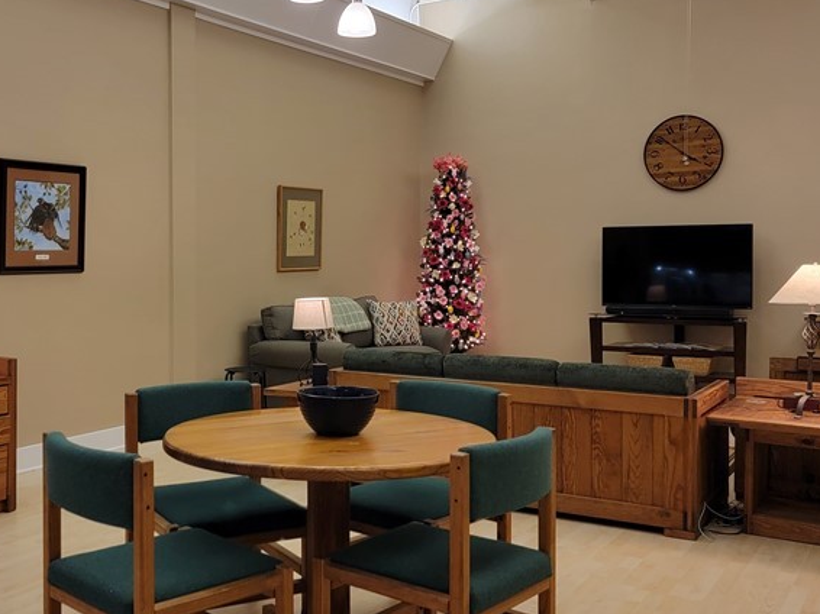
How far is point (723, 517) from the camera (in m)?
4.795
